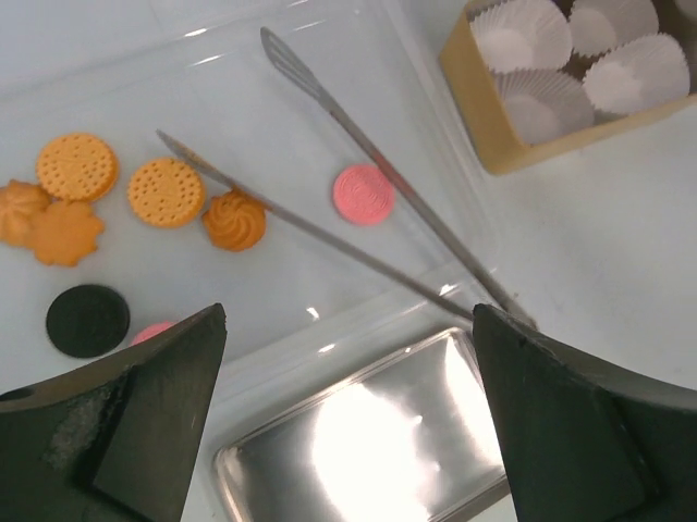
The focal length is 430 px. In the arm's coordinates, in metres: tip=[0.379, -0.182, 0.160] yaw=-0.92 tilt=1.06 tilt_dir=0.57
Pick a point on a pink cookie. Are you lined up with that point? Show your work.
Pink cookie: at (364, 195)
Where the gripper would land, going straight down: (320, 327)
Error right in the picture ≈ 0.031 m
Error up in the picture ≈ 0.095 m
Picture right, in the arm's axes = (cos(yaw), sin(yaw)) = (cos(-0.92), sin(-0.92)) = (0.606, -0.796)
Picture up, in the arm's axes = (-sin(yaw), cos(yaw)) = (0.796, 0.606)
Move = error right × picture right + error up × picture up = 0.031 × (0.606, -0.796) + 0.095 × (0.796, 0.606) = (0.094, 0.033) m
Goal = tip + move = (0.379, -0.182) + (0.094, 0.033) = (0.473, -0.149) m
Distance to move = √(0.094² + 0.033²) = 0.100 m
Lined up (within 0.02 m)? 0.100 ≥ 0.02, so no
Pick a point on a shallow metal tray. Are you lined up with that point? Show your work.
Shallow metal tray: at (395, 443)
Where the gripper would land, going straight down: (320, 327)
Error right in the picture ≈ 0.052 m
Error up in the picture ≈ -0.079 m
Picture right, in the arm's axes = (cos(yaw), sin(yaw)) = (cos(-0.92), sin(-0.92)) = (0.606, -0.796)
Picture up, in the arm's axes = (-sin(yaw), cos(yaw)) = (0.796, 0.606)
Move = error right × picture right + error up × picture up = 0.052 × (0.606, -0.796) + (-0.079) × (0.796, 0.606) = (-0.031, -0.089) m
Goal = tip + move = (0.379, -0.182) + (-0.031, -0.089) = (0.348, -0.271) m
Distance to move = √((-0.031)² + (-0.089)²) = 0.094 m
Lined up (within 0.02 m)? 0.094 ≥ 0.02, so no
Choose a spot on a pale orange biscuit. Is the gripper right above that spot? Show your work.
Pale orange biscuit: at (166, 189)
Where the gripper would land, going straight down: (320, 327)
Error right in the picture ≈ -0.104 m
Error up in the picture ≈ 0.090 m
Picture right, in the arm's axes = (cos(yaw), sin(yaw)) = (cos(-0.92), sin(-0.92)) = (0.606, -0.796)
Picture up, in the arm's axes = (-sin(yaw), cos(yaw)) = (0.796, 0.606)
Move = error right × picture right + error up × picture up = -0.104 × (0.606, -0.796) + 0.090 × (0.796, 0.606) = (0.009, 0.137) m
Goal = tip + move = (0.379, -0.182) + (0.009, 0.137) = (0.388, -0.045) m
Distance to move = √(0.009² + 0.137²) = 0.137 m
Lined up (within 0.02 m)? 0.137 ≥ 0.02, so no
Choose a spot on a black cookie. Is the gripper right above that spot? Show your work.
Black cookie: at (88, 318)
Where the gripper would land, going straight down: (320, 327)
Error right in the picture ≈ -0.144 m
Error up in the picture ≈ 0.005 m
Picture right, in the arm's axes = (cos(yaw), sin(yaw)) = (cos(-0.92), sin(-0.92)) = (0.606, -0.796)
Picture up, in the arm's axes = (-sin(yaw), cos(yaw)) = (0.796, 0.606)
Move = error right × picture right + error up × picture up = -0.144 × (0.606, -0.796) + 0.005 × (0.796, 0.606) = (-0.083, 0.118) m
Goal = tip + move = (0.379, -0.182) + (-0.083, 0.118) = (0.296, -0.064) m
Distance to move = √((-0.083)² + 0.118²) = 0.144 m
Lined up (within 0.02 m)? 0.144 ≥ 0.02, so no
